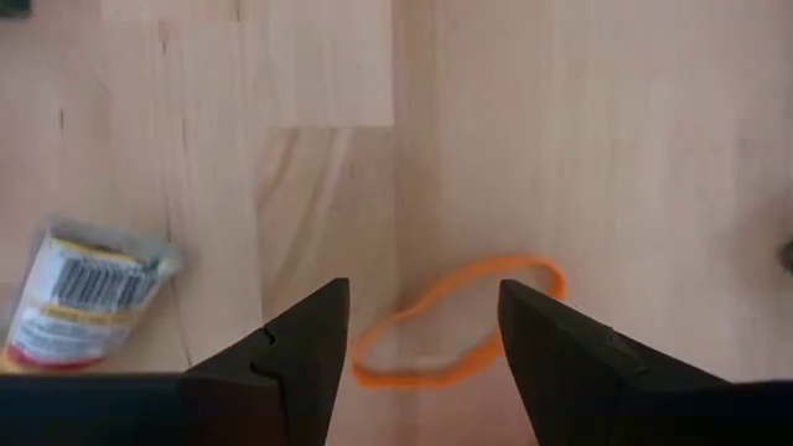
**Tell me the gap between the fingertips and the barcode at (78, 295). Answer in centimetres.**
9.3 centimetres.

